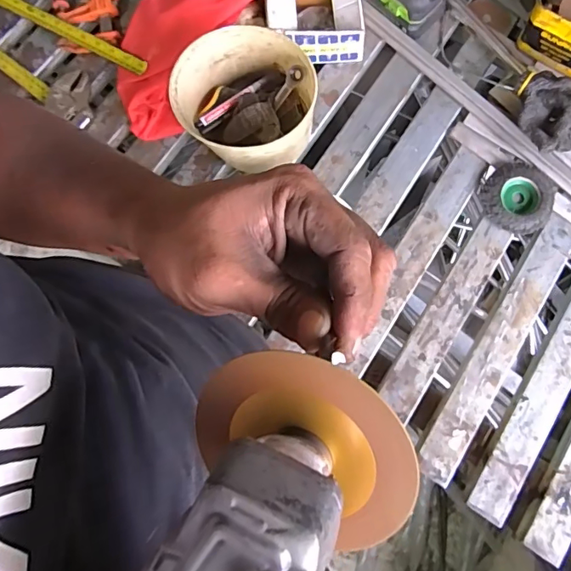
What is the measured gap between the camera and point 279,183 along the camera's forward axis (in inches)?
9.44

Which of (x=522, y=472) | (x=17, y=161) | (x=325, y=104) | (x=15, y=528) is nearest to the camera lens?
(x=15, y=528)

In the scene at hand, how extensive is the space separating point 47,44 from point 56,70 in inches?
1.47

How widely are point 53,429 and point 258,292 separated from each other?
0.402 feet

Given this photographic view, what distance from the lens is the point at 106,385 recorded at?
1.089 feet

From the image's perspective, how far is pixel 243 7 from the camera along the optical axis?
1.998 feet

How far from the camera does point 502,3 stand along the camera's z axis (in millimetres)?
634

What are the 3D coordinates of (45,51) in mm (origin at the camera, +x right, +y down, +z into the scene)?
(-336, -341, 727)

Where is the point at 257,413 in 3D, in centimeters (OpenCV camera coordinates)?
(-0.9, 5.3, 23.2)

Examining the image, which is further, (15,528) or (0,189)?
(0,189)

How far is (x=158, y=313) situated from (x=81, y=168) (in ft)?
0.463

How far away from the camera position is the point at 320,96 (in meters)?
0.670

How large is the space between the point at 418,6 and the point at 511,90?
17.2 cm

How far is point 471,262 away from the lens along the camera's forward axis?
62.1 cm

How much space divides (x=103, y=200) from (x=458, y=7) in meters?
0.605

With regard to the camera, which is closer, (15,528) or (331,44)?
(15,528)

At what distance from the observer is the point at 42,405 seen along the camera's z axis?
27.0cm

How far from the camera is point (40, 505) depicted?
271mm

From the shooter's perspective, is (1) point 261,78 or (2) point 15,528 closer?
(2) point 15,528

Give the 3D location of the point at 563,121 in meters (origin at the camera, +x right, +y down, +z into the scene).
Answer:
(0.358, -0.210, 0.559)

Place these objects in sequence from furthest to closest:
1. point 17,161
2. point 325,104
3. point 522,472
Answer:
point 325,104 → point 522,472 → point 17,161

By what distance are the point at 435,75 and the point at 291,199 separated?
20.55 inches

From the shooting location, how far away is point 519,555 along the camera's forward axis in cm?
128.6
